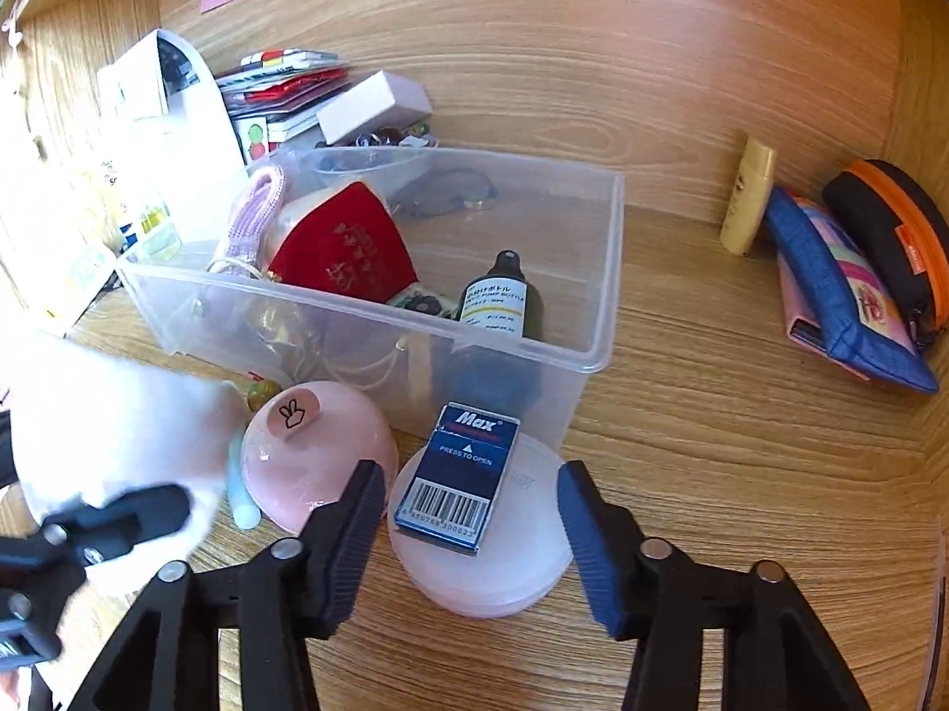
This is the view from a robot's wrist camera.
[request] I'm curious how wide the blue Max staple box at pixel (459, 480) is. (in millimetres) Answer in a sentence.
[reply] The breadth of the blue Max staple box at pixel (459, 480) is about 26 mm.
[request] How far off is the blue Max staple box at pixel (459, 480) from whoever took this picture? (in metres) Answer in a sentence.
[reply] The camera is separated from the blue Max staple box at pixel (459, 480) by 0.12 m.
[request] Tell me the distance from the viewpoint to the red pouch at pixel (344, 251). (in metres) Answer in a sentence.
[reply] Relative to the camera, the red pouch at pixel (344, 251) sits at a depth of 0.19 m.
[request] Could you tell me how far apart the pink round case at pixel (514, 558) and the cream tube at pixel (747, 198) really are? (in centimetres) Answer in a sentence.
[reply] Measured in 3D, the distance from the pink round case at pixel (514, 558) to the cream tube at pixel (747, 198) is 31 cm.
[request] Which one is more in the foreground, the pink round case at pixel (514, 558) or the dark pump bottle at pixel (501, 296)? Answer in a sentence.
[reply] Comparing the pink round case at pixel (514, 558) and the dark pump bottle at pixel (501, 296), the smaller distance from the camera belongs to the pink round case.
